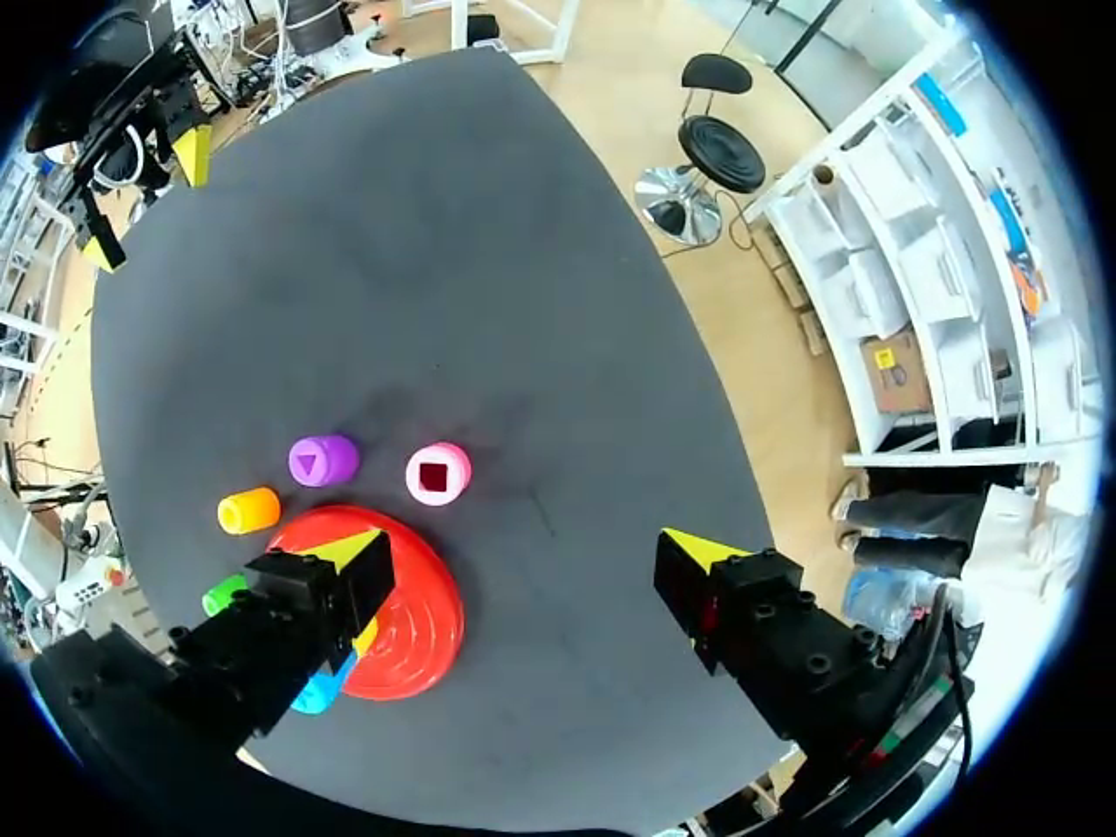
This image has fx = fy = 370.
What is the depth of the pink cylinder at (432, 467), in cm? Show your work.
Physical size ≈ 3.6 cm
Edge pixels: (416, 451), (459, 494)
Size in pixels = √((459 - 416)² + (494 - 451)²) = 61 px
Depth = focal length × physical size / size in pixels = 370 × 3.6 / 61 = 21.8 cm
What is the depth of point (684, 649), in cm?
26.3
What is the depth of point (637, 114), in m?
1.16
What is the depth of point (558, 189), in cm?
28.9
